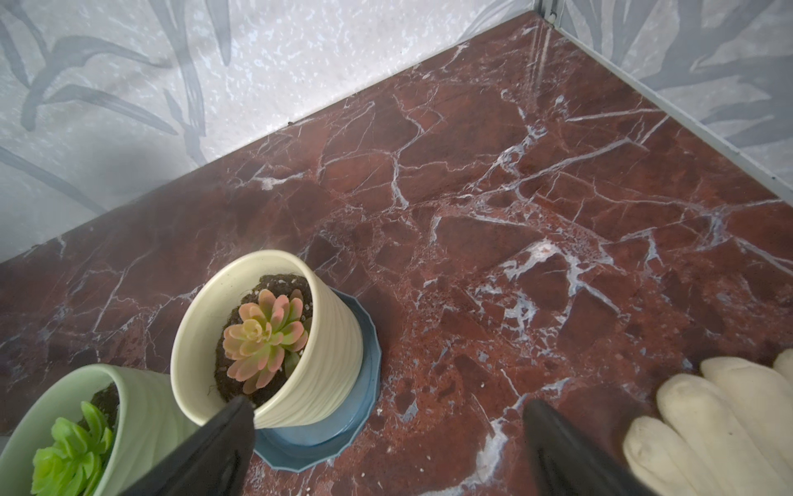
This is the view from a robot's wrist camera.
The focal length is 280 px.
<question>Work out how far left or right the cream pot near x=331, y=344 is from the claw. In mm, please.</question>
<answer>37 mm to the left</answer>
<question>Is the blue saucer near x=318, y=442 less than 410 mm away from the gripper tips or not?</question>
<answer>Yes</answer>
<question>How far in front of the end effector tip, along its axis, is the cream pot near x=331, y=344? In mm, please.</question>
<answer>71 mm</answer>
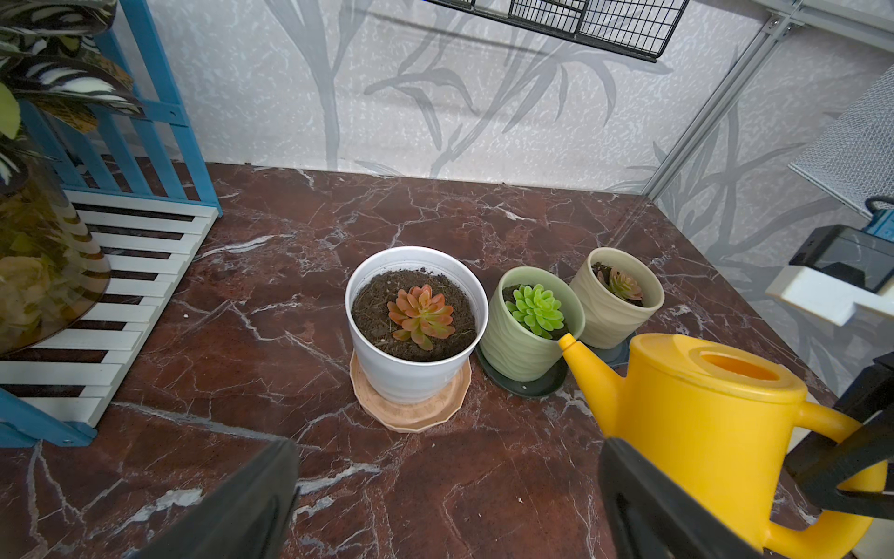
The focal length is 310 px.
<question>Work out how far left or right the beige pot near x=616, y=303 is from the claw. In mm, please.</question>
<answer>208 mm to the right</answer>
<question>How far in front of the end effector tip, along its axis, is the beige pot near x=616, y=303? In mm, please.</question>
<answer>262 mm</answer>
